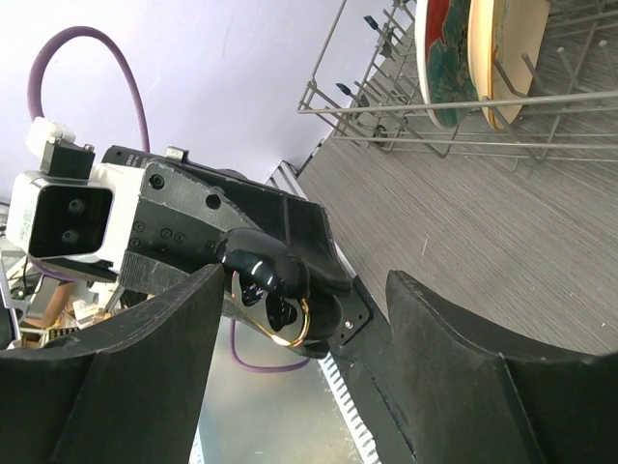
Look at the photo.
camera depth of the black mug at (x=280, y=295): 0.149 metres
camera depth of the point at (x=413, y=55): 0.581 metres
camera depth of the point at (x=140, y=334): 0.080 metres
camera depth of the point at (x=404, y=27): 0.611 metres
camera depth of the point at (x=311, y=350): 0.161 metres
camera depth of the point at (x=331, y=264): 0.170 metres
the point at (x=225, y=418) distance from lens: 0.677 metres
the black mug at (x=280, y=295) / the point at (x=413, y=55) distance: 0.551 metres
